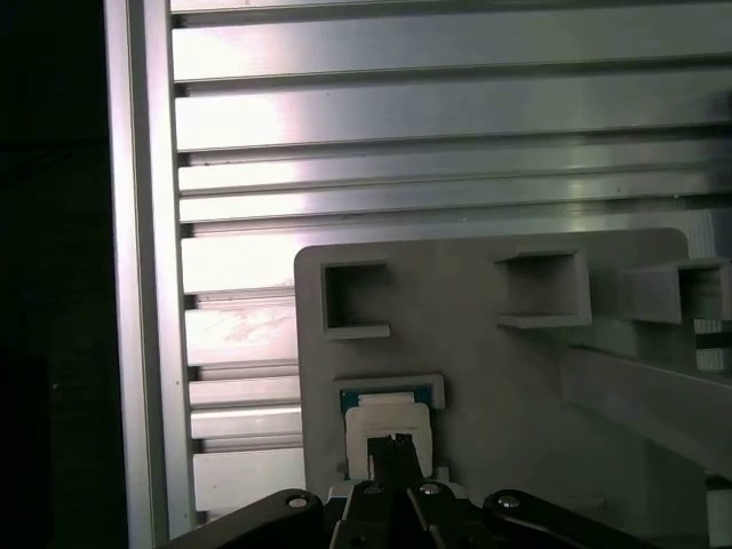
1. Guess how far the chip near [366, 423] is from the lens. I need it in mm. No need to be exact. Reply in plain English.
228 millimeters.
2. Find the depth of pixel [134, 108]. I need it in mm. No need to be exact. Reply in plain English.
Around 253 millimeters.
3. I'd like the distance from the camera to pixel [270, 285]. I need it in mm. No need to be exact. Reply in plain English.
I'd estimate 252 millimeters.
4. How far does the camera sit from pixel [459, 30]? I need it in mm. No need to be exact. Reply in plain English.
Estimated at 256 millimeters.
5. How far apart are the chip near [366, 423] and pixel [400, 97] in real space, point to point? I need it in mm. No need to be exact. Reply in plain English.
My estimate is 178 millimeters.
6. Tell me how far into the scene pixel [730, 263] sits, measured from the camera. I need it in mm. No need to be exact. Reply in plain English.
209 millimeters.
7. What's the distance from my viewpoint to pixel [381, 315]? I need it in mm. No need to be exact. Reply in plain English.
Pixel [381, 315] sits about 245 millimeters away.
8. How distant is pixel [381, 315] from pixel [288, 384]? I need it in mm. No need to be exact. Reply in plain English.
roughly 64 millimeters
